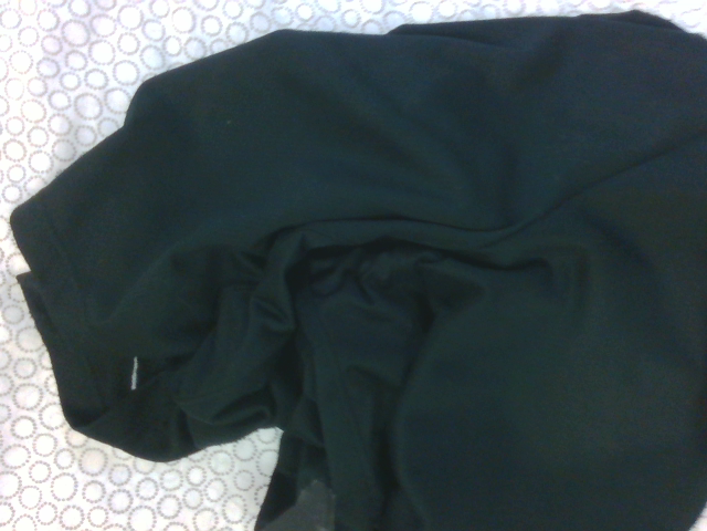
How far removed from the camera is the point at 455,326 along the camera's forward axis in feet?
1.392

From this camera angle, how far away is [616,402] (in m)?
0.422

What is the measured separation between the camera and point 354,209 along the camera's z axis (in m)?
0.422

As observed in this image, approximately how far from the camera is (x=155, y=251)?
1.414 feet

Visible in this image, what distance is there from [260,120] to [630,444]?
0.314 m

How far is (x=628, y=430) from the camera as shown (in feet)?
1.387

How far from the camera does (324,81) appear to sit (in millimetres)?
435

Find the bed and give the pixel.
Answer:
(66, 66)

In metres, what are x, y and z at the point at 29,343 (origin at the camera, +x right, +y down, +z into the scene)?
(-0.225, 0.058, 0.468)

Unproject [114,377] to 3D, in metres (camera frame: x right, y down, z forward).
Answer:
(-0.160, 0.079, 0.450)

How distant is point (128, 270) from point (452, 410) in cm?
22.5

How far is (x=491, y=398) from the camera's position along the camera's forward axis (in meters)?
0.426

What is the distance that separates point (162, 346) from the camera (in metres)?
0.437

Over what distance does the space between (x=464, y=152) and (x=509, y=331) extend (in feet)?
0.390

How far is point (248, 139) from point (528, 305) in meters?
0.211
